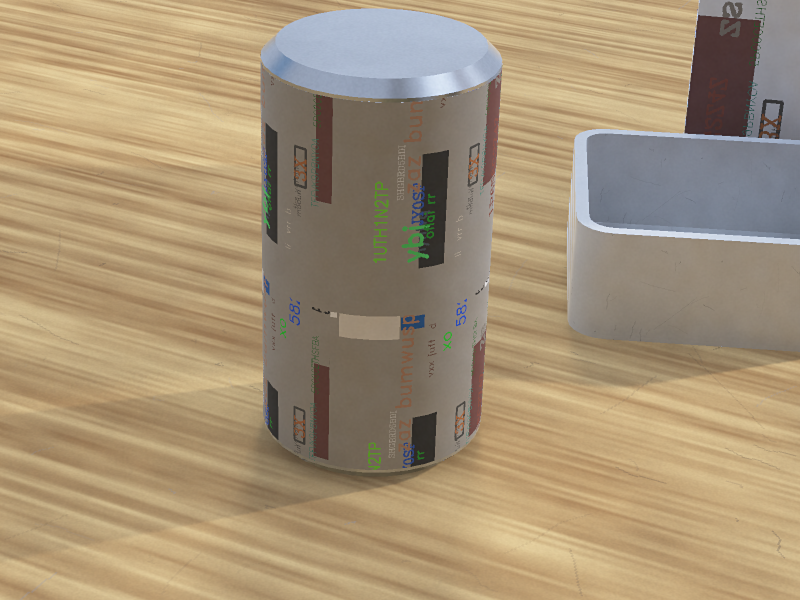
estimated 3D distance, the spot at pixel (391, 20) to the can at (376, 236): 3 inches
camera range gap the spot at pixel (670, 98) over the can at (376, 236): 13 inches
larger camera distance the spot at pixel (782, 56) or the spot at pixel (279, 387): the spot at pixel (782, 56)
depth diff the spot at pixel (502, 280) - the spot at pixel (391, 20): 5 inches
camera range to the spot at pixel (141, 556): 18 inches
